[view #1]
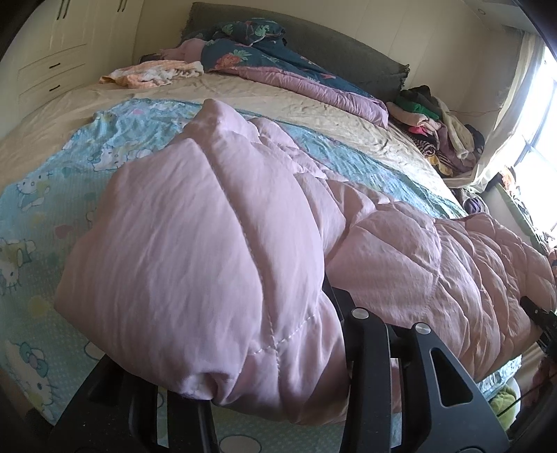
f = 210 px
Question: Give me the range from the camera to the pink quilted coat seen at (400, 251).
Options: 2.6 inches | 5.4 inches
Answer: 5.4 inches

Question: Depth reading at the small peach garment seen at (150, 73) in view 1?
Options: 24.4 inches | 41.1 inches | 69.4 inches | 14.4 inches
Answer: 24.4 inches

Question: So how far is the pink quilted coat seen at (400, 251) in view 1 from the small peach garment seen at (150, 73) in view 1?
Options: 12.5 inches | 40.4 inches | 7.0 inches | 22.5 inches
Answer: 40.4 inches

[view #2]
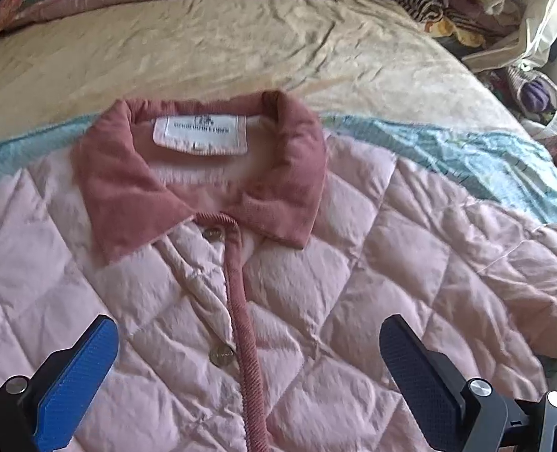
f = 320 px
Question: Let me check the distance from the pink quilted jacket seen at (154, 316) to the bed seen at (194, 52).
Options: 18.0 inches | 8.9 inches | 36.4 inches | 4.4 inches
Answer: 18.0 inches

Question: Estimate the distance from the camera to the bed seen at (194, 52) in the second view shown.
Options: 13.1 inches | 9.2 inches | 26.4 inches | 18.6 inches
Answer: 18.6 inches

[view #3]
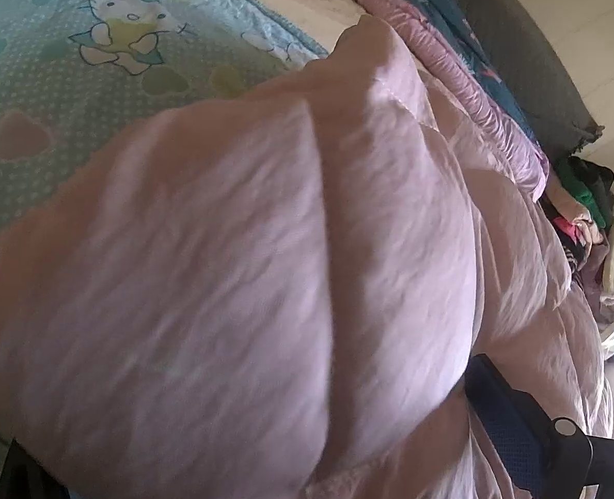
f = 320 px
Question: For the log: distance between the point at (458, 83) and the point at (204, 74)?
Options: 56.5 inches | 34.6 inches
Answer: 34.6 inches

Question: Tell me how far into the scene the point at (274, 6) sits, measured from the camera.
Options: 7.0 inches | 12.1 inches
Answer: 12.1 inches

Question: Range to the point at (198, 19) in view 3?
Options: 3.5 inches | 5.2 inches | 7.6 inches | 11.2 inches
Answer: 7.6 inches

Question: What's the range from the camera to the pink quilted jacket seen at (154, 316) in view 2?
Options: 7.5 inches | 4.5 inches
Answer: 7.5 inches

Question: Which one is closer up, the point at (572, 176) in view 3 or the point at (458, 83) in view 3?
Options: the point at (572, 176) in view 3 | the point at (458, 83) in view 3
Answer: the point at (458, 83) in view 3

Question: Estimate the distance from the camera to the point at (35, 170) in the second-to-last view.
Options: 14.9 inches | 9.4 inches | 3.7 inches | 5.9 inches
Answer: 9.4 inches

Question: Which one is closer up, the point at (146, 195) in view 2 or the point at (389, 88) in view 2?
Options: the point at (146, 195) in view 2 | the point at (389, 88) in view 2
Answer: the point at (146, 195) in view 2

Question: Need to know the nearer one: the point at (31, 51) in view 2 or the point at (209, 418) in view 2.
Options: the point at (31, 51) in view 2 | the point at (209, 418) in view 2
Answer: the point at (209, 418) in view 2

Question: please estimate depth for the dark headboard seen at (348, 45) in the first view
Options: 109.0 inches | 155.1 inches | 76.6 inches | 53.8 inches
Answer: 53.8 inches

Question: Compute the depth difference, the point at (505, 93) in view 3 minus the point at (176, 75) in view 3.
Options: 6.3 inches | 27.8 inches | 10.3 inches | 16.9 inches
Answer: 27.8 inches

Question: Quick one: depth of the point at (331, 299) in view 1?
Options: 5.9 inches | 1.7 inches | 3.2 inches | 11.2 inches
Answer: 3.2 inches

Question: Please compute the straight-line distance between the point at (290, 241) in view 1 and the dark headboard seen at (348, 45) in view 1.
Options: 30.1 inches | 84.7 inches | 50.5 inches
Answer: 84.7 inches

